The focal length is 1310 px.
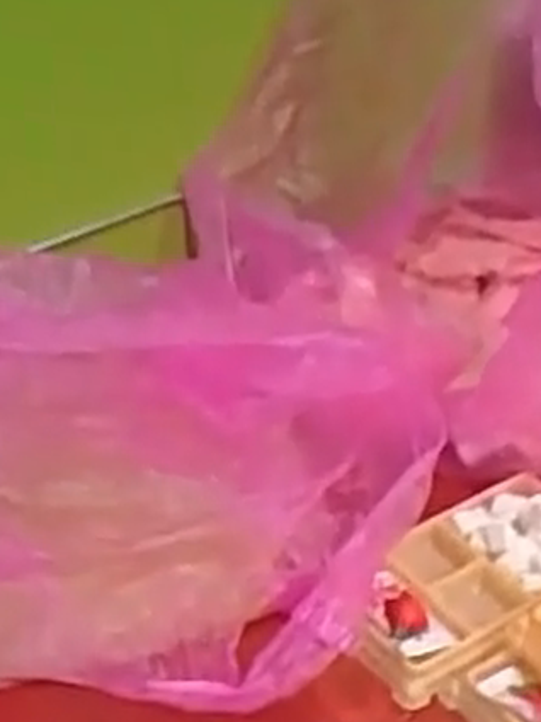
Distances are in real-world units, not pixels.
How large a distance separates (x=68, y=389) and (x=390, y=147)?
0.330 meters

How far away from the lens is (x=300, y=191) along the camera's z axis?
2.455ft

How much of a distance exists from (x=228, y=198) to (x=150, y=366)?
158mm

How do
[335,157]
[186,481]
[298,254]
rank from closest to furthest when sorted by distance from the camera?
[186,481]
[298,254]
[335,157]

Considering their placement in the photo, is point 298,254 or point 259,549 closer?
point 259,549

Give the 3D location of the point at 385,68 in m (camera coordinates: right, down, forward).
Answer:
(0.068, -0.171, 0.783)

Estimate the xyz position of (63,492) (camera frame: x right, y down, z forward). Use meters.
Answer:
(-0.085, 0.054, 0.540)

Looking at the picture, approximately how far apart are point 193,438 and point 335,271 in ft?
0.507

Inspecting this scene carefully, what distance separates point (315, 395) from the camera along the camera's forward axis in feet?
1.890

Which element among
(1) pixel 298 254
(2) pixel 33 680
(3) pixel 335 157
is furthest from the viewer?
(3) pixel 335 157

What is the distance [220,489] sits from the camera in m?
0.567

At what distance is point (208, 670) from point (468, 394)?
0.193 m

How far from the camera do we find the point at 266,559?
1.851 ft

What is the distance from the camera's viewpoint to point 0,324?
555mm

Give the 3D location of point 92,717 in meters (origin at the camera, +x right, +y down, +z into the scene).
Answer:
(-0.070, 0.140, 0.508)

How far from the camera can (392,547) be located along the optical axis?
22.38 inches

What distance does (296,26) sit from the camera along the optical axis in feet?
2.337

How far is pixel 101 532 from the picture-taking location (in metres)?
0.535

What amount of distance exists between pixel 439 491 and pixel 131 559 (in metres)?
0.183

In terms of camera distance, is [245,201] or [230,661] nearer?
[230,661]

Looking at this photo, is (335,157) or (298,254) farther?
(335,157)

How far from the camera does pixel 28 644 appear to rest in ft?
1.683

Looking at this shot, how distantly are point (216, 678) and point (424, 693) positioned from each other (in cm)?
8.7
